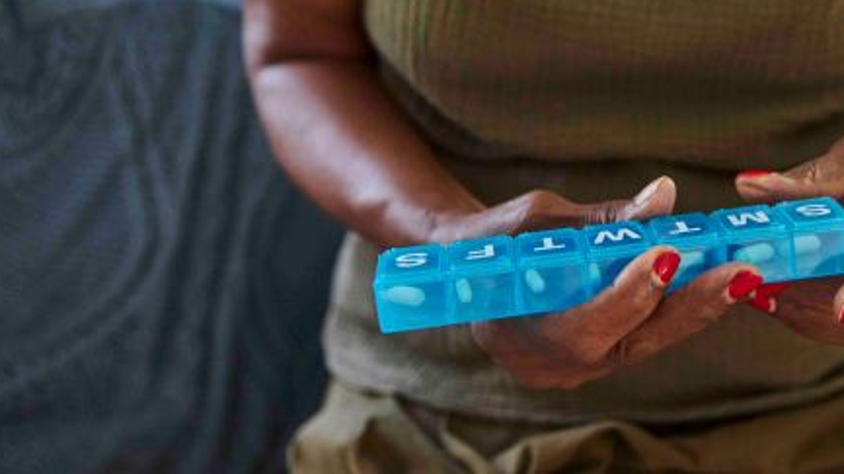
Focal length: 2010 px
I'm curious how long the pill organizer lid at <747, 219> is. I make the pill organizer lid at <747, 219> about 1.2 in.
